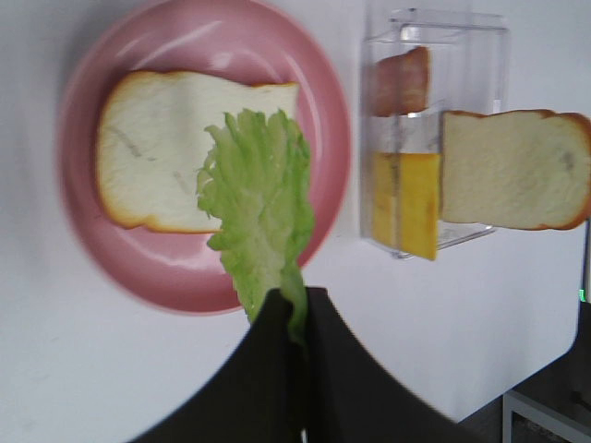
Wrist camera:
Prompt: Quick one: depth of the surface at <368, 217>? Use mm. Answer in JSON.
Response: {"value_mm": 409}

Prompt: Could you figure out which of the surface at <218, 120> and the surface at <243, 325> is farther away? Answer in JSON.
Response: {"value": "surface at <243, 325>"}

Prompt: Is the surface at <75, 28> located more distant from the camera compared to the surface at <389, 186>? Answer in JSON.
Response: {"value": false}

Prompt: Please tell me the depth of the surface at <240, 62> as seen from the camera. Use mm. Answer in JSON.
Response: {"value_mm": 318}

